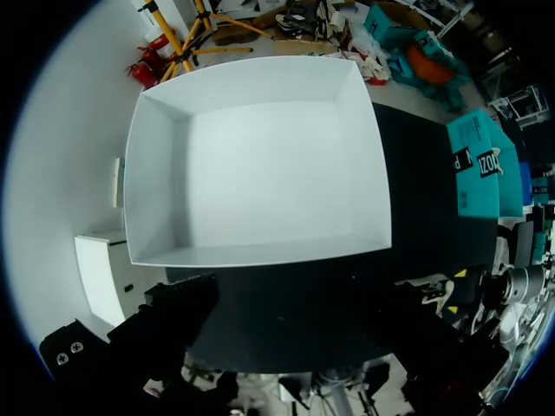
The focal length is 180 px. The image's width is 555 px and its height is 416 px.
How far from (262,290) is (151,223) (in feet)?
0.82

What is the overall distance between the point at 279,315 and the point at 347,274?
16.6cm

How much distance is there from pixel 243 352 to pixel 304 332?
16.5 centimetres

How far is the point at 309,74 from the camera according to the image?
24.5cm

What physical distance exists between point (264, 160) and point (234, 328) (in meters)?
0.37

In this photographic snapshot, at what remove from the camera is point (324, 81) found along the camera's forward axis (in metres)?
0.26

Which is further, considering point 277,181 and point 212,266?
point 277,181

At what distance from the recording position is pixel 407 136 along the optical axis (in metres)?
0.35

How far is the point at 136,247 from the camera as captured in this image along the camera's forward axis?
21.3cm

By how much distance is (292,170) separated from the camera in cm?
34.1

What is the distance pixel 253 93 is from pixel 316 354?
1.973 ft

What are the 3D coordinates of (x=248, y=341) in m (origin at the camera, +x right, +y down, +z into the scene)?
(-0.087, 0.299, 0.347)

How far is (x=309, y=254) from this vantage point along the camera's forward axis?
0.753 feet

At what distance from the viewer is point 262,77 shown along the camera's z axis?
24.6 centimetres

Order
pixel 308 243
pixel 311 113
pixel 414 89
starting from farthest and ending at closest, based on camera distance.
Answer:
pixel 414 89 → pixel 311 113 → pixel 308 243

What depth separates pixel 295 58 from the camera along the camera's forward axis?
0.661ft

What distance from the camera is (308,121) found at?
1.113 feet

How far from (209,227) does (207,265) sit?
0.503 feet

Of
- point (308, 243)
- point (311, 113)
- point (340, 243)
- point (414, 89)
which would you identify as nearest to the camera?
point (340, 243)

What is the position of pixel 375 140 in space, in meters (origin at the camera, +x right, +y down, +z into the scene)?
(0.122, -0.100, 0.213)

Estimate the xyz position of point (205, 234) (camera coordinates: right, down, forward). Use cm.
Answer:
(-16.1, 4.0, 34.0)

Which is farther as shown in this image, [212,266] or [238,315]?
[238,315]

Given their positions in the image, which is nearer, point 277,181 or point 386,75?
point 277,181
